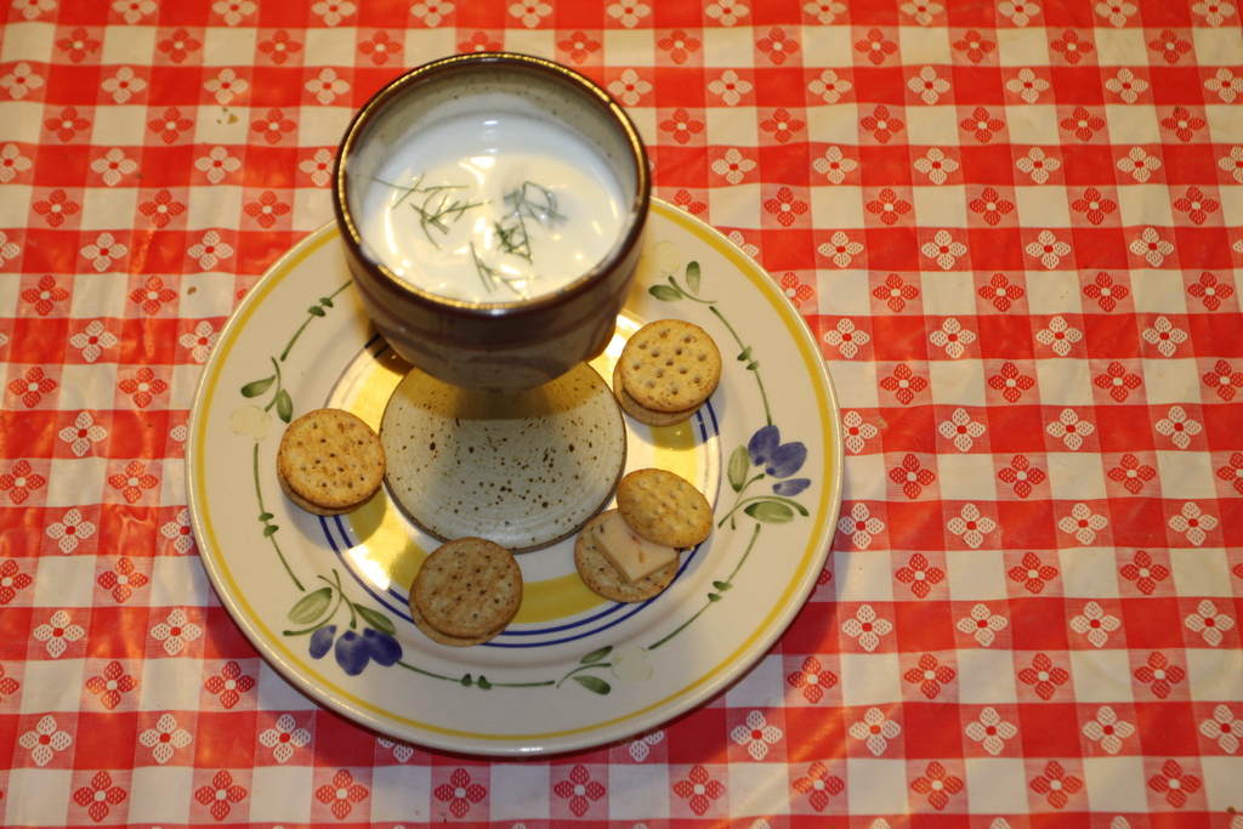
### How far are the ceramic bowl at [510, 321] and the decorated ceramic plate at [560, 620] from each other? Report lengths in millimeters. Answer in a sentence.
Going straight from the ceramic bowl at [510, 321] to the decorated ceramic plate at [560, 620] covers 172 millimeters.

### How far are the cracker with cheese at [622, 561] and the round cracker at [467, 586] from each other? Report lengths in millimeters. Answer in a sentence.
Going straight from the cracker with cheese at [622, 561] to the round cracker at [467, 586] covers 63 millimeters.

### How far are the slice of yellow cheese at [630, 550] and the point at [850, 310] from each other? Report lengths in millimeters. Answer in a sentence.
Going straight from the slice of yellow cheese at [630, 550] to the point at [850, 310] covers 182 millimeters.

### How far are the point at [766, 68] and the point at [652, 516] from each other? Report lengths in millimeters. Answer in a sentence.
Going straight from the point at [766, 68] to the point at [652, 516] covers 267 millimeters.

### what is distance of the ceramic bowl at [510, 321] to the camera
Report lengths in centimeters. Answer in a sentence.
The depth of the ceramic bowl at [510, 321] is 52.4 centimeters.

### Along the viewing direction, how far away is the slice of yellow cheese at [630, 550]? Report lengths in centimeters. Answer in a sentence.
The slice of yellow cheese at [630, 550] appears at a camera distance of 64.6 centimeters.

